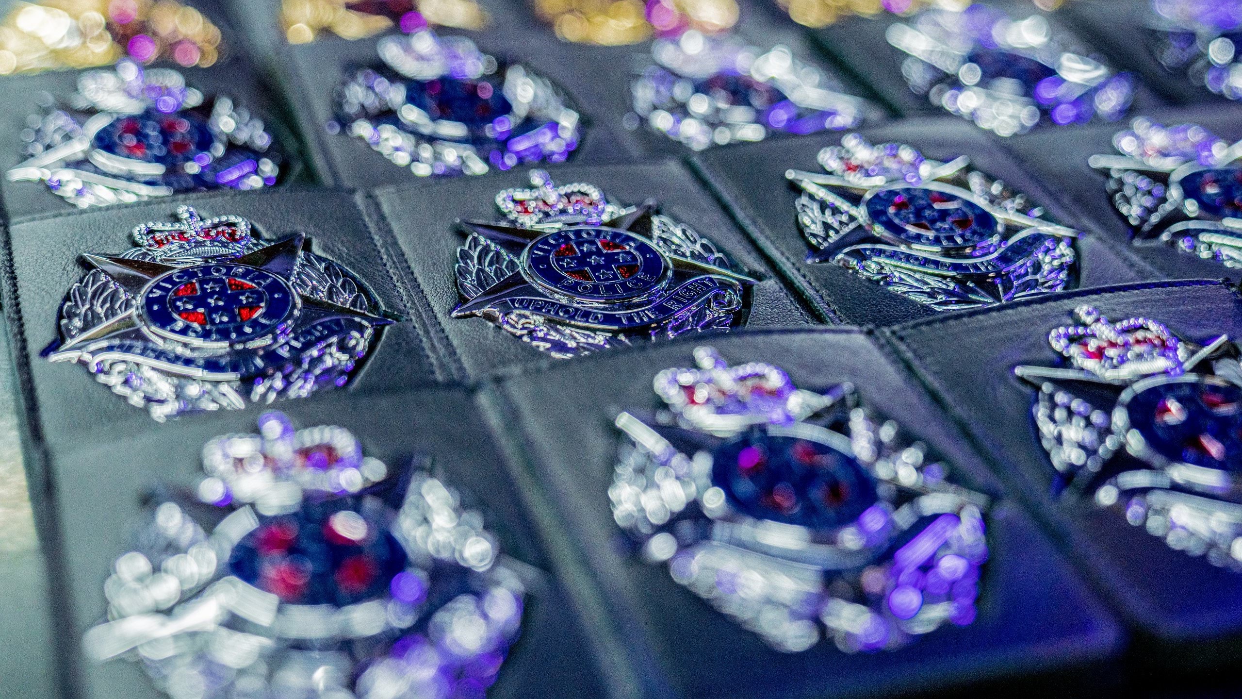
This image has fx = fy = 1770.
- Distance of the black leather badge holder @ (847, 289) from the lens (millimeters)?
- 312 mm.
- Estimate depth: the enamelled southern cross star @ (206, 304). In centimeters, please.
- 28.5 cm.
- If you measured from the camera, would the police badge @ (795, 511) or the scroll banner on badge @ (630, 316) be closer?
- The police badge.
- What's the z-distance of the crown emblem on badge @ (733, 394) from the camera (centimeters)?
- 27.3 cm.
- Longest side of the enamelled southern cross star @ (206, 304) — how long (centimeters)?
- 5.6 cm.
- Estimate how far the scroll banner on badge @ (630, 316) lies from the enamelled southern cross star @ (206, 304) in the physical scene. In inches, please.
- 2.7 in.
